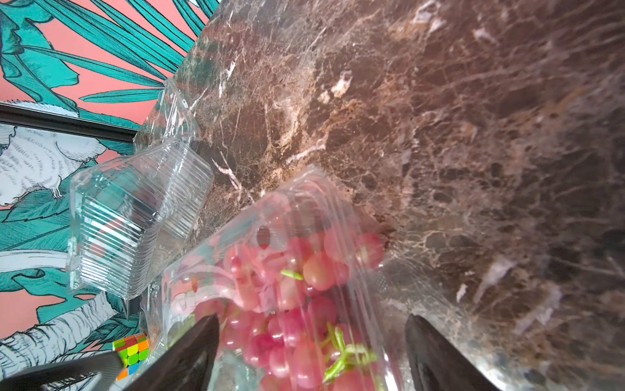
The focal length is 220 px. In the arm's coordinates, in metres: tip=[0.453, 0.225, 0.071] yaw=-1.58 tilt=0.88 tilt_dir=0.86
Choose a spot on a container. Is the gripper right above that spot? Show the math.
Container: pixel (131, 230)
Spot straight below the gripper: (370, 294)
Gap right in the image ≈ -0.185 m
Gap up in the image ≈ 0.030 m
Image right, in the arm's axes = (cos(yaw), sin(yaw)) = (cos(-1.58), sin(-1.58)) = (-0.009, -1.000)
Image up, in the arm's axes = (-sin(yaw), cos(yaw)) = (1.000, -0.009)
Move = gap right * image right + gap up * image up = -0.185 * (-0.009, -1.000) + 0.030 * (1.000, -0.009) = (0.032, 0.185) m
Target = tip + move = (0.453, 0.225) + (0.032, 0.185) = (0.485, 0.410) m
Length of the move = sqrt(0.032^2 + 0.185^2) = 0.188 m
Lined up (within 0.02 m)? 0.188 >= 0.02, so no
